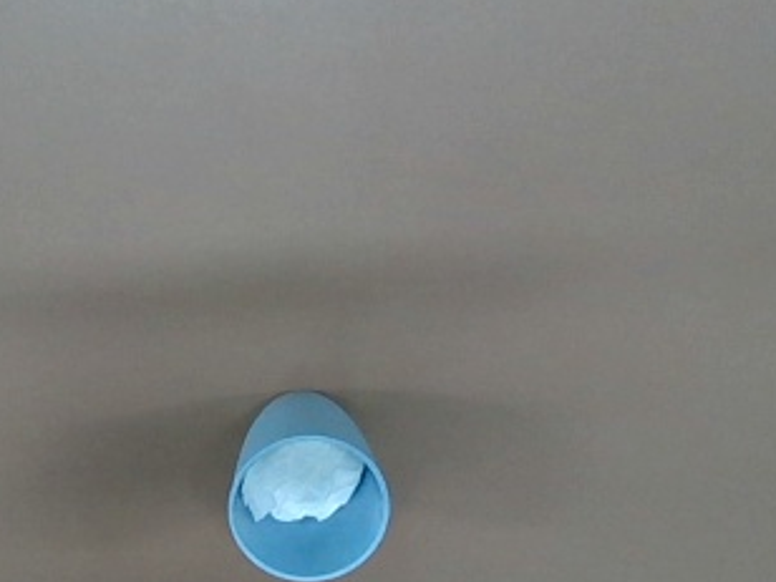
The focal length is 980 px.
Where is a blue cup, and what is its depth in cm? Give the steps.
Pixel: (306, 553)
Opposite edges: (309, 394), (309, 580)
Apparent size = 580 - 394 = 186 px
Actual size ≈ 10.3 cm
Depth = focal length · actual size / apparent size = 980 · 10.3 / 186 = 54.3 cm
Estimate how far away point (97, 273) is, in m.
0.552
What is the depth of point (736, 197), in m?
0.544
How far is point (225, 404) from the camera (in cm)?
57.4
